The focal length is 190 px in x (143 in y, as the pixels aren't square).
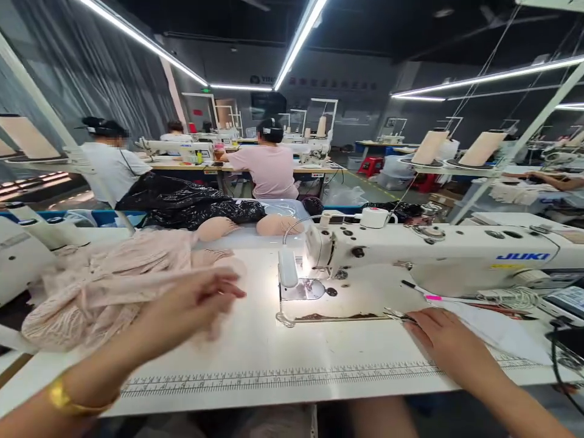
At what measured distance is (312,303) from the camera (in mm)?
399

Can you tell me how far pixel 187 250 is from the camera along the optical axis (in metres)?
0.443

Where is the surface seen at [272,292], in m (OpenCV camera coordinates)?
(-0.042, 0.213, 0.410)

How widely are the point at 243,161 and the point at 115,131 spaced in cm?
77.1

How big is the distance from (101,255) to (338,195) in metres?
1.610

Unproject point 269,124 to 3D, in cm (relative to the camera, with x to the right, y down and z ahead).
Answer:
(-14.0, -75.1, 112.2)

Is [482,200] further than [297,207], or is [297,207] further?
[482,200]

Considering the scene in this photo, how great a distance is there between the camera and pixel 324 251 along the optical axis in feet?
0.962

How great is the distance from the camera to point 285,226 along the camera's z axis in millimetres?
586

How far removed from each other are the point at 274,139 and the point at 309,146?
43.0 centimetres

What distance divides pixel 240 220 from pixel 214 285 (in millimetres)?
377

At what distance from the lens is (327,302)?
15.94 inches

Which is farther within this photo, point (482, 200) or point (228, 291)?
point (482, 200)

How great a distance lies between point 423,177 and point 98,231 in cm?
377.7

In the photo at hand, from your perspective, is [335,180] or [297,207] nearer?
[297,207]

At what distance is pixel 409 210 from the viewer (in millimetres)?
621

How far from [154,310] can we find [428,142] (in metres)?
0.705

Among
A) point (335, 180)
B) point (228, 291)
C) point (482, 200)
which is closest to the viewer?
point (228, 291)

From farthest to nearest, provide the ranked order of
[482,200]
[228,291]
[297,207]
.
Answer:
[482,200] → [297,207] → [228,291]

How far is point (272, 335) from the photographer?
32.7cm

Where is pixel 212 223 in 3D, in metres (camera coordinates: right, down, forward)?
(-0.237, 0.016, 0.551)

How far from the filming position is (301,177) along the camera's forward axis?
1.707m

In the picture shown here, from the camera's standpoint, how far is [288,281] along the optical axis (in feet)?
0.931
